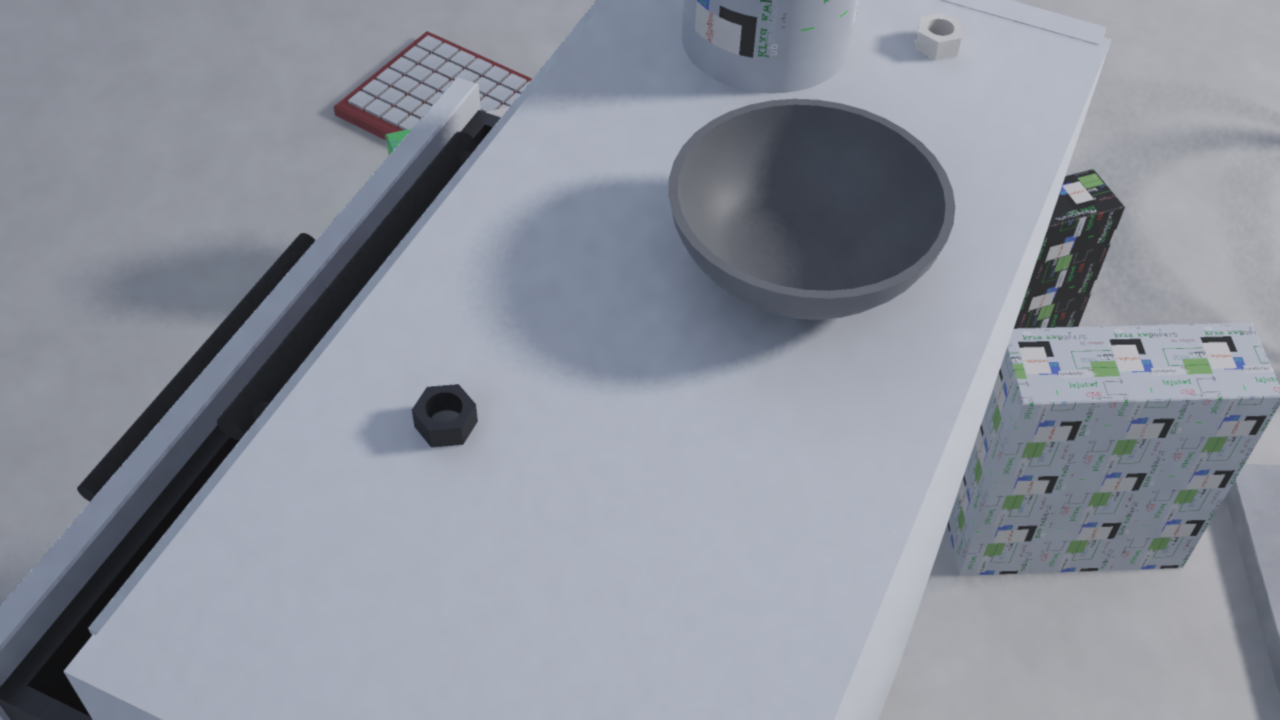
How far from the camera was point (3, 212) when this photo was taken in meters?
1.177

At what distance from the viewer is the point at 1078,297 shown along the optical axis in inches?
41.07

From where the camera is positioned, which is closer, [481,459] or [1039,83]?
[481,459]

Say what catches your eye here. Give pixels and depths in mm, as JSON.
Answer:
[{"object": "nut", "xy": [444, 402], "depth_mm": 418}, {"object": "bowl", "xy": [810, 207], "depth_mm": 473}]

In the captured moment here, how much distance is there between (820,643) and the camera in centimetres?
37.5

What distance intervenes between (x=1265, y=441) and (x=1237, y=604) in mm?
149

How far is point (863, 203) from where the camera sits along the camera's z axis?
0.470m

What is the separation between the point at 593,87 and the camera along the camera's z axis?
0.516 m

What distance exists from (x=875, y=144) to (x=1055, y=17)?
5.16 inches

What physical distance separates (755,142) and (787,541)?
143 mm

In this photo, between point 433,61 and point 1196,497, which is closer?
point 1196,497

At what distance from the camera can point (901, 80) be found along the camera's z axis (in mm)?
523

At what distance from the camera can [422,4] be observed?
1367 millimetres

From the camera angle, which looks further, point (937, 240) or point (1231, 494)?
point (1231, 494)

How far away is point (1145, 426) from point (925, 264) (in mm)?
486

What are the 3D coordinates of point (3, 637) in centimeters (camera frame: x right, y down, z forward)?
(-22.0, 9.6, 49.5)

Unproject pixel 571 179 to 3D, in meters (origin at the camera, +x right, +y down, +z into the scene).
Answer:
(-0.023, -0.061, 0.485)

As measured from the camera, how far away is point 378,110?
48.91 inches
